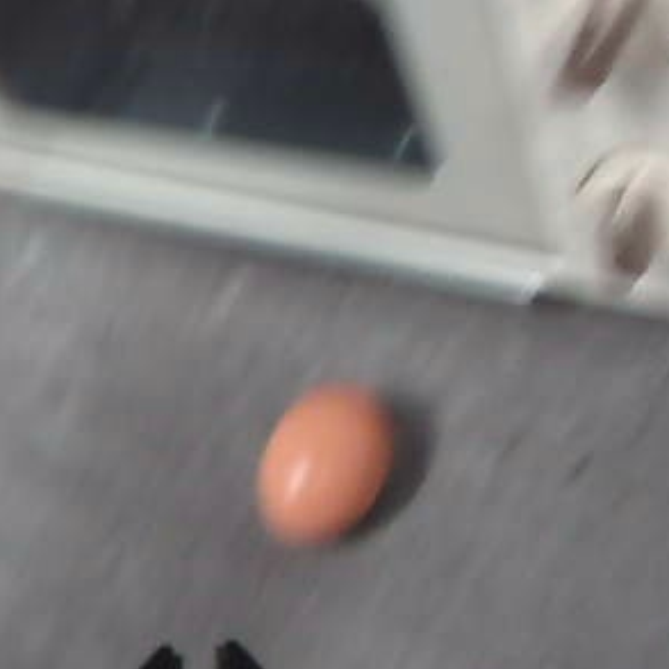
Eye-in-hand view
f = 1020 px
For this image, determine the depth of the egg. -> That's 345 mm.
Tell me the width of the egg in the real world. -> I'd put it at 44 mm.
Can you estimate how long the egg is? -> It's 62 mm long.
